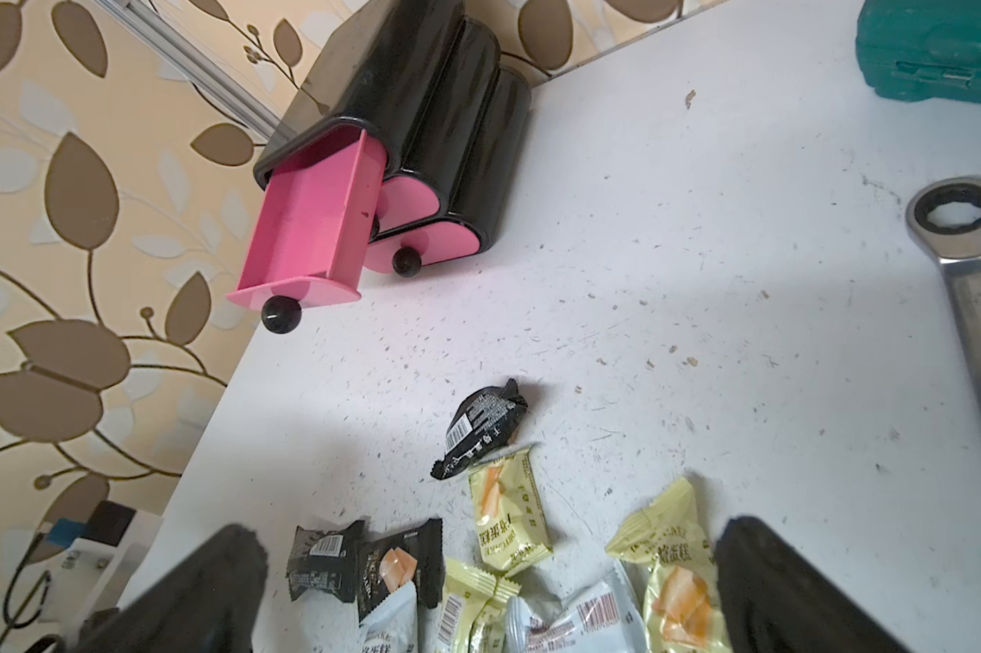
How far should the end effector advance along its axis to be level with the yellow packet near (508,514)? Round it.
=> Around 14 centimetres to go.
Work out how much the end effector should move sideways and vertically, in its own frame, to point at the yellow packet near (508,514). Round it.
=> Go 2 centimetres to the right and 17 centimetres down.
